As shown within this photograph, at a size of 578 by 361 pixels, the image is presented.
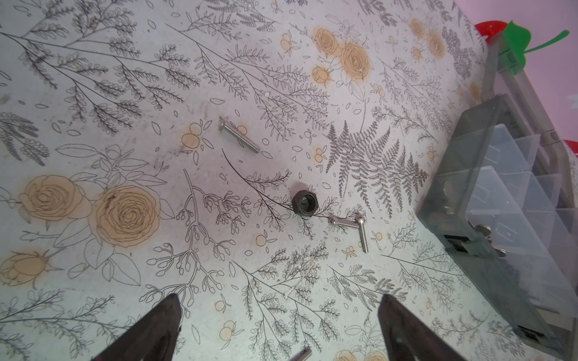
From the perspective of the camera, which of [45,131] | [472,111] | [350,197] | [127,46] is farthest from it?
[472,111]

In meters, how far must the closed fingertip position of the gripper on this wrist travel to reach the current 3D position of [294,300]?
0.093

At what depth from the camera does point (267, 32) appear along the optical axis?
0.637 ft

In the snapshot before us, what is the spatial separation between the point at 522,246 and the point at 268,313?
12.52 inches

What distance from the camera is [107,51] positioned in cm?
14.4

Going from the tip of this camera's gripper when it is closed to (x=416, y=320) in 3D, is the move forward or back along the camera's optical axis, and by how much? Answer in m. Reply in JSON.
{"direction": "back", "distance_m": 0.020}

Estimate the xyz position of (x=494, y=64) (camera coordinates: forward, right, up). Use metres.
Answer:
(0.313, 0.328, 0.178)

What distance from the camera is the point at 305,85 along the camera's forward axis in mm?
205

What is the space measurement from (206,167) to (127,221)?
62mm

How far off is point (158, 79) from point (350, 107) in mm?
184

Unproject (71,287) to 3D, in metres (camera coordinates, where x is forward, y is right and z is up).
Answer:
(0.124, -0.130, -0.058)

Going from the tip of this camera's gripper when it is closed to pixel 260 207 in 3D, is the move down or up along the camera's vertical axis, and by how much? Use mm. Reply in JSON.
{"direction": "up", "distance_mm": 34}

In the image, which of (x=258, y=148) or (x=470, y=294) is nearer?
(x=258, y=148)

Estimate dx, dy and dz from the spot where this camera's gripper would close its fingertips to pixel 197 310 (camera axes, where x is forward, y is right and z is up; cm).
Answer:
(5.3, -6.3, -3.4)

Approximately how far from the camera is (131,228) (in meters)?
0.139

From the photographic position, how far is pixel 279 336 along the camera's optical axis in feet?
0.554

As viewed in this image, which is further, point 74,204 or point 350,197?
point 350,197

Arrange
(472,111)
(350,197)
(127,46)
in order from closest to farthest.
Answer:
(127,46) < (350,197) < (472,111)

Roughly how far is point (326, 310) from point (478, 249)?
0.582 ft

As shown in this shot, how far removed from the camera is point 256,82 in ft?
0.607

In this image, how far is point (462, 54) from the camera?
0.326 m

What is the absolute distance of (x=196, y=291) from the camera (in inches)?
5.89

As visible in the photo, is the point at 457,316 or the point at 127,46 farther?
the point at 457,316

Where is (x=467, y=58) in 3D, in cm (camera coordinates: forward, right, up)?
(33.2, 30.4, 19.8)

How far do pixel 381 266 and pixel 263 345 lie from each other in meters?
0.139

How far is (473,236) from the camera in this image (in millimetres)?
209

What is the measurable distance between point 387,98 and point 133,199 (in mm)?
279
